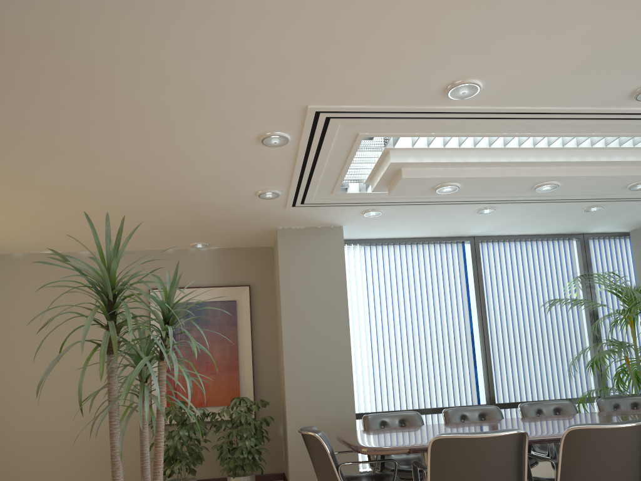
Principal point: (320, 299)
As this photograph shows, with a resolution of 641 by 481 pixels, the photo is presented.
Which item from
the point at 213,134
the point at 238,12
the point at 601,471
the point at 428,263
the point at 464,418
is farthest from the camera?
the point at 428,263

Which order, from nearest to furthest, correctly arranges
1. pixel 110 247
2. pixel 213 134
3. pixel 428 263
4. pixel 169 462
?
pixel 110 247 → pixel 213 134 → pixel 169 462 → pixel 428 263

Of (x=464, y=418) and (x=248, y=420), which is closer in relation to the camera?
(x=464, y=418)

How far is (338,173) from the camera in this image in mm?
4910

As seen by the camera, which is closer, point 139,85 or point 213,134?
point 139,85

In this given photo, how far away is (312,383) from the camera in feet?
20.7

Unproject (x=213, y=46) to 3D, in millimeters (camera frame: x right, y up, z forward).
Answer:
(-575, 1356, 2957)

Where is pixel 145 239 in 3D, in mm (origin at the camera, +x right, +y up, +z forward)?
(-2127, 725, 6712)

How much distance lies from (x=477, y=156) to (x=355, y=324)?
3.20m

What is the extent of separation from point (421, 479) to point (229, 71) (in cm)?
367

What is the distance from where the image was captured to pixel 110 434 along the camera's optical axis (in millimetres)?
2436

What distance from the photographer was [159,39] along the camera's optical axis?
2.87 meters

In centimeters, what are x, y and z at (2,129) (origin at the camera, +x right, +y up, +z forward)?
(-216, 115, 374)

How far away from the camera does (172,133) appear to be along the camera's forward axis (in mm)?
3942

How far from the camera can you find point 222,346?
7129mm

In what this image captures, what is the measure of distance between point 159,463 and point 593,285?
22.8 feet

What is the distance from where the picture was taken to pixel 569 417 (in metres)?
5.13

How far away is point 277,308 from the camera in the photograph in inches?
279

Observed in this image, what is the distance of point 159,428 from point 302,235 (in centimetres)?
435

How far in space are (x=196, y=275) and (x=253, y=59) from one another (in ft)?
14.7

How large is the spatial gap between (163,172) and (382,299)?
3620 mm

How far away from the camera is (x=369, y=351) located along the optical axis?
724cm
